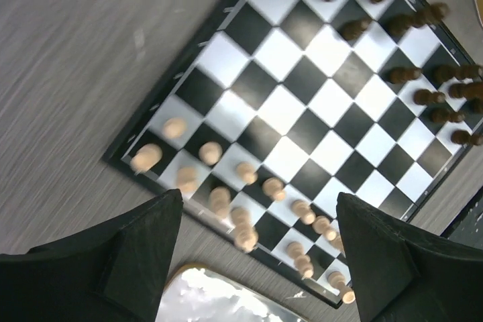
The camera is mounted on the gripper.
To get the dark brown pawn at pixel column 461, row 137 more centred, should the arm rotate the camera a bit right? -> yes
Measuring the dark brown pawn's sideways offset from the gripper along the camera's right-to-left axis, is it positive or negative? -> negative
